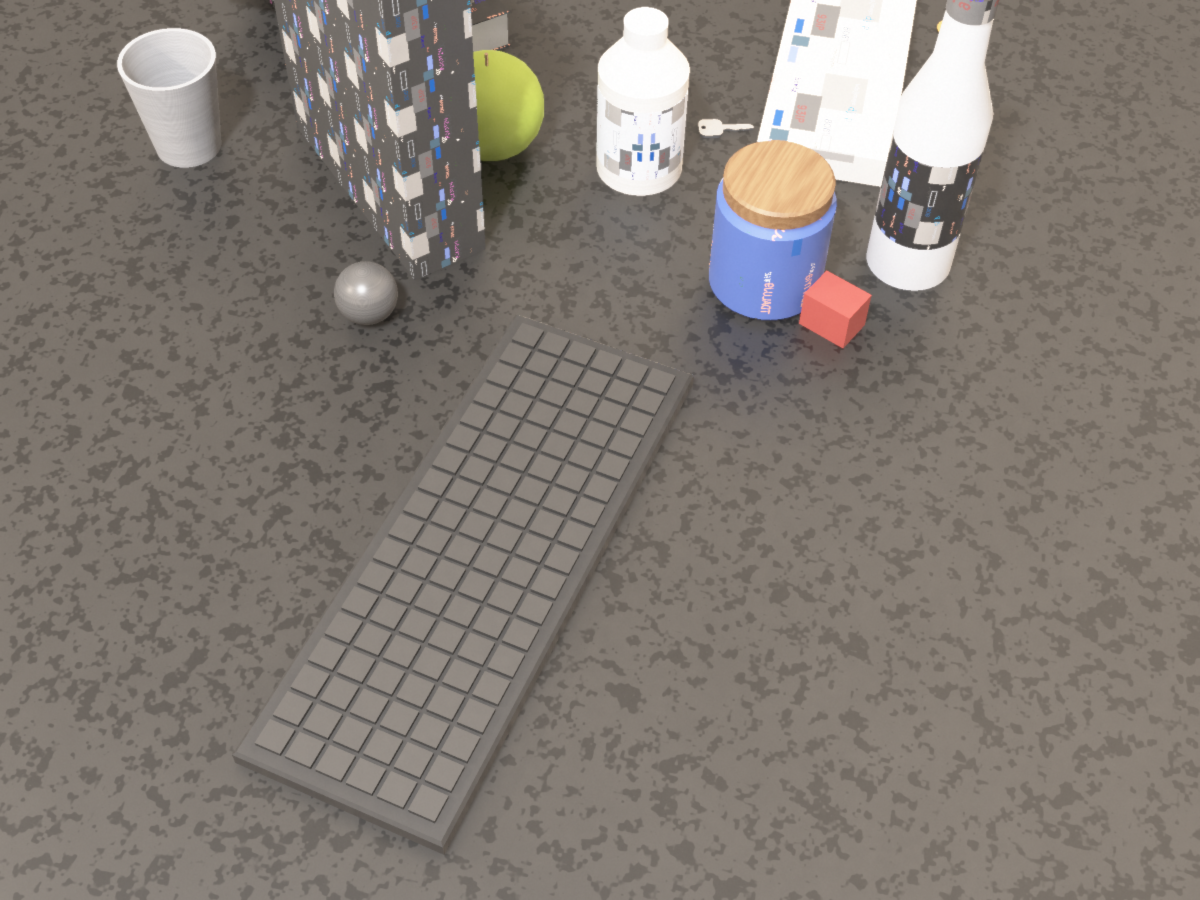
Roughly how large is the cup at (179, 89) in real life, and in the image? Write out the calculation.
Real size ≈ 9.7 cm
Opposite edges: (153, 31), (211, 157)
Size in the image = √((211 − 153)² + (157 − 31)²) = 139 px
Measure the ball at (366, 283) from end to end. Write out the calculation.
Real size ≈ 4.2 cm
Opposite edges: (366, 261), (366, 324)
Size in the image = 324 − 261 = 63 px
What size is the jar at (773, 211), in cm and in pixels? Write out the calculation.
Real size ≈ 11.9 cm
Opposite edges: (754, 317), (787, 141)
Size in the image = √((787 − 754)² + (317 − 141)²) = 179 px
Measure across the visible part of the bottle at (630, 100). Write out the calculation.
Real size ≈ 6.2 cm
Opposite edges: (597, 100), (686, 102)
Size in the image = √((686 − 597)² + (102 − 100)²) = 89 px
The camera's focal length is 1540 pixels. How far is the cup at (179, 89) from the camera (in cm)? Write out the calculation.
Depth = focal length × real size / size in the image = 1540 × 9.7 / 139 = 107.5 cm
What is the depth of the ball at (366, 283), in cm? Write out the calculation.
Depth = focal length × real size / size in the image = 1540 × 4.2 / 63 = 102.7 cm
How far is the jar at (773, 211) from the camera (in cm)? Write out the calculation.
Depth = focal length × real size / size in the image = 1540 × 11.9 / 179 = 102.4 cm
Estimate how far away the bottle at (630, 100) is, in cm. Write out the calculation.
Depth = focal length × real size / size in the image = 1540 × 6.2 / 89 = 107.3 cm
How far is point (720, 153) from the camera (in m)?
1.162
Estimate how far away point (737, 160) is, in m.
1.009
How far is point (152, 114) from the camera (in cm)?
109.8
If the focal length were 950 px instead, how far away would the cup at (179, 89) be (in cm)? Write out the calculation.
Depth = focal length × real size / size in the image = 950 × 9.7 / 139 = 66.3 cm
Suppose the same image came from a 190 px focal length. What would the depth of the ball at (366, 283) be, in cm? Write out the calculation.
Depth = focal length × real size / size in the image = 190 × 4.2 / 63 = 12.7 cm
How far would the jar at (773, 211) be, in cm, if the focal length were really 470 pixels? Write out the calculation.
Depth = focal length × real size / size in the image = 470 × 11.9 / 179 = 31.2 cm
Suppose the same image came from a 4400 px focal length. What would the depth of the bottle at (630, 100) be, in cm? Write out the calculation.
Depth = focal length × real size / size in the image = 4400 × 6.2 / 89 = 306.5 cm
